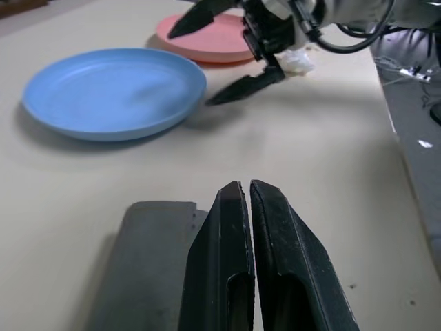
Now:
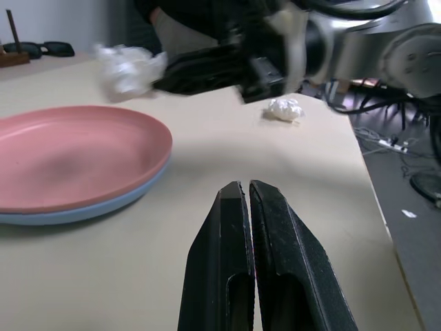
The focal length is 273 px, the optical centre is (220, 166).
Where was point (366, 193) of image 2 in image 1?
[380, 110]
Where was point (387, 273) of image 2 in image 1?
[393, 169]
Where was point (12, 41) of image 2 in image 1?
out of view
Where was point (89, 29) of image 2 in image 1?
out of view
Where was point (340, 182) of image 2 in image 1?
[356, 101]
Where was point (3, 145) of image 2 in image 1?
[61, 83]
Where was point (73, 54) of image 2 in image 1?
out of view
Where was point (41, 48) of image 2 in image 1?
out of view
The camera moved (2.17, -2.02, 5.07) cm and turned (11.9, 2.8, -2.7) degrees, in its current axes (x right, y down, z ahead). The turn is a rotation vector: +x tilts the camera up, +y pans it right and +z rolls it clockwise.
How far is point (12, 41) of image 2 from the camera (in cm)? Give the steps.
Match in image 1: out of view, so can't triangulate
Depth by eye ~ 69.3 cm
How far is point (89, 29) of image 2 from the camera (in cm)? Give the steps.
Match in image 1: out of view, so can't triangulate
Depth by eye ~ 91.1 cm
